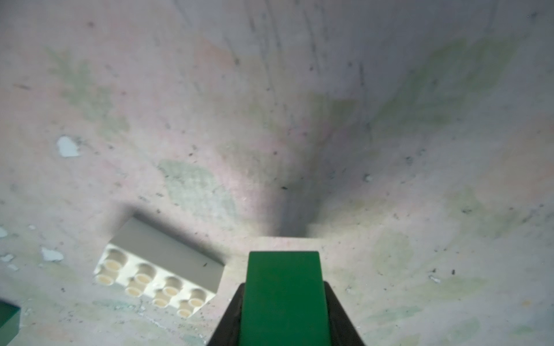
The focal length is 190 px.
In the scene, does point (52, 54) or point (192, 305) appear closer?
point (52, 54)

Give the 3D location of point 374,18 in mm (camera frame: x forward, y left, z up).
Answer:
(66, -32, 51)

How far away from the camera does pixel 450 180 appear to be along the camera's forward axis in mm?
96

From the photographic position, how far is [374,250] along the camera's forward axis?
0.399 feet

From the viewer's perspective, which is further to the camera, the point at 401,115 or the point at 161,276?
the point at 161,276

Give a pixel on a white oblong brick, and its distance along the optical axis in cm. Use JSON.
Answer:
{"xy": [162, 270], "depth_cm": 10.8}

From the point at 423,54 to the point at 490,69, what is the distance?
0.086 feet

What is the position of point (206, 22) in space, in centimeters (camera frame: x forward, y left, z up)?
(6.8, 2.6, 5.1)

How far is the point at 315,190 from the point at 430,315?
15.1 cm

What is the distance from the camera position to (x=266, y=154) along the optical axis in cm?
9.2

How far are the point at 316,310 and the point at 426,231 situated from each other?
8.4 cm

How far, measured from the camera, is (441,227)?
0.362 ft

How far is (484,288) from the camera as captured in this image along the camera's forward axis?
0.14 meters

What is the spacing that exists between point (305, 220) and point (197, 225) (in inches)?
2.54

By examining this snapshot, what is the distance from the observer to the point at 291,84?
0.253 ft

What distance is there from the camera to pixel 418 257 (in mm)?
123

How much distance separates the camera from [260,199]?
0.10 metres

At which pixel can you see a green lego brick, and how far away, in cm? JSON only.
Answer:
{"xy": [283, 270], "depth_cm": 8.0}

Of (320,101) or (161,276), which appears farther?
(161,276)
